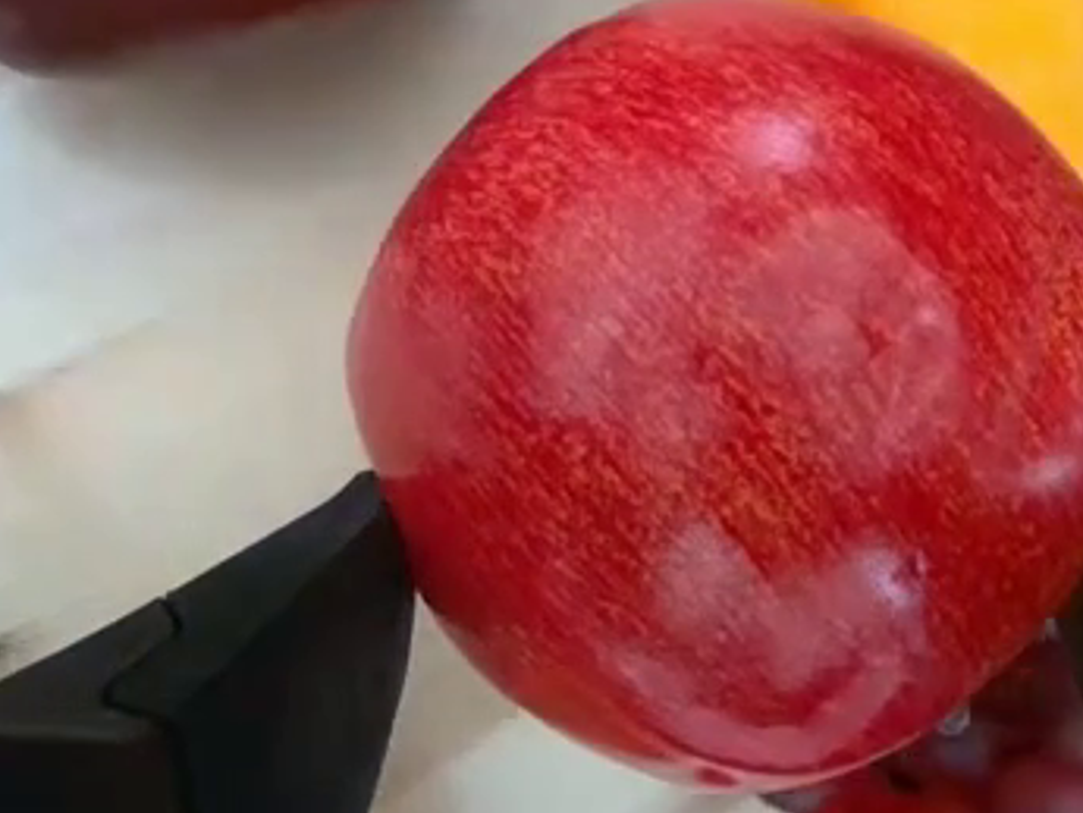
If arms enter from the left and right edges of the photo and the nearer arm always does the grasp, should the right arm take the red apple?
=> yes
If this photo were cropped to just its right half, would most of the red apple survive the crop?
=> yes
